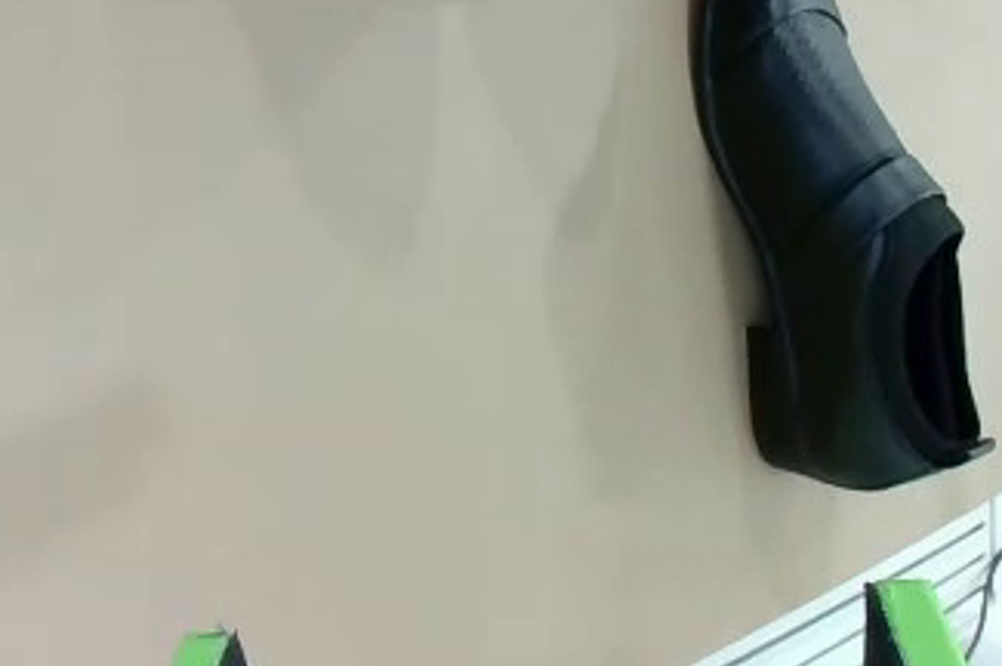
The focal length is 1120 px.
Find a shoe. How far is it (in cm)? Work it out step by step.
Pixel: (861, 402)
Edge pixels: (731, 199), (919, 166)
Apparent size = √((919 − 731)² + (199 − 166)²) = 191 px
True size ≈ 8.3 cm
Distance from the camera = focal length × true size / apparent size = 1120 × 8.3 / 191 = 48.7 cm
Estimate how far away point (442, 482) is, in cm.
40.0
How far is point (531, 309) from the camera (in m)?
0.424
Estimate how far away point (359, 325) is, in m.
0.376
